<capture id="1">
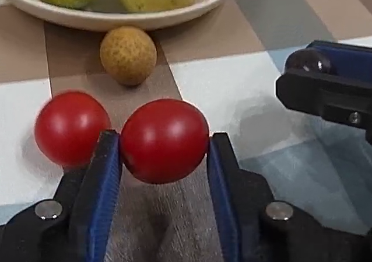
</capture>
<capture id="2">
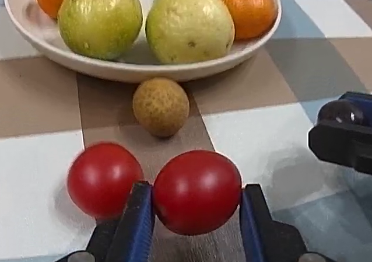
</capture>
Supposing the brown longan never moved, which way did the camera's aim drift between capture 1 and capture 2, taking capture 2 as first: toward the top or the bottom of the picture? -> The bottom
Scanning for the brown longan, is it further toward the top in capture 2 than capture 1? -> No
